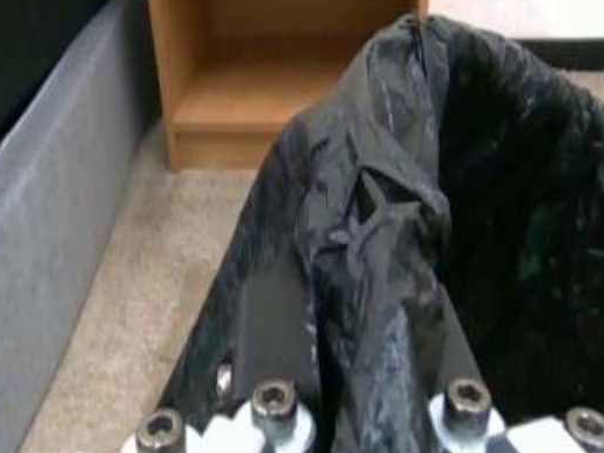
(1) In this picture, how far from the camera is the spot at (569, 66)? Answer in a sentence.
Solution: In camera coordinates, the spot at (569, 66) has a depth of 113.1 centimetres.
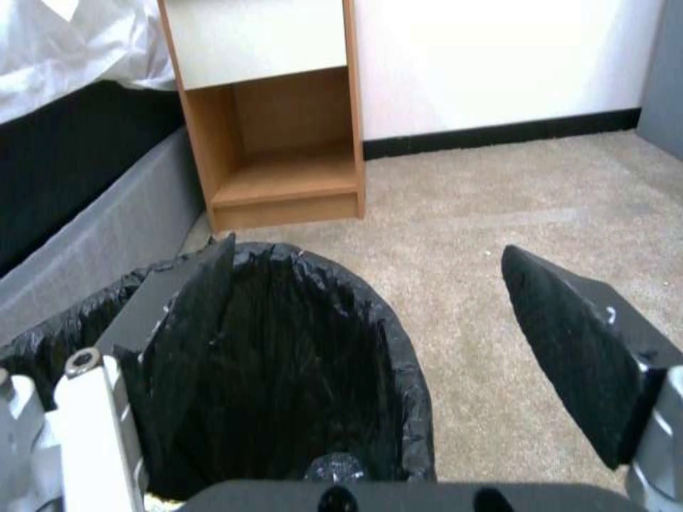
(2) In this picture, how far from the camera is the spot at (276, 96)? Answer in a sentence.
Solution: In camera coordinates, the spot at (276, 96) has a depth of 105.6 centimetres.
